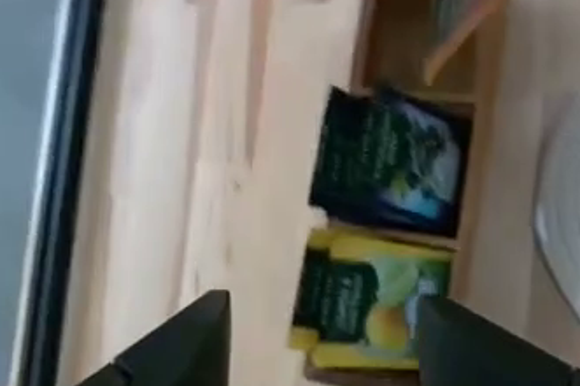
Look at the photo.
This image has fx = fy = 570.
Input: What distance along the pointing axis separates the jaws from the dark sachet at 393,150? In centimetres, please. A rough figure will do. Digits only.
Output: 20
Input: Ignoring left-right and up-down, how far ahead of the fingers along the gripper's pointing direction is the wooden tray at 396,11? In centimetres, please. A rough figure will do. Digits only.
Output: 28
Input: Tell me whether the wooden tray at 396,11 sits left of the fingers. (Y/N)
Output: N
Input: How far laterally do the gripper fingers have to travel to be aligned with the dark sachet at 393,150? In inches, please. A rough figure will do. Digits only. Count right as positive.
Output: +2
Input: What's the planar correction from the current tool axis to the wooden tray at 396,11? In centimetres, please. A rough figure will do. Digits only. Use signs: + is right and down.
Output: +6, -6
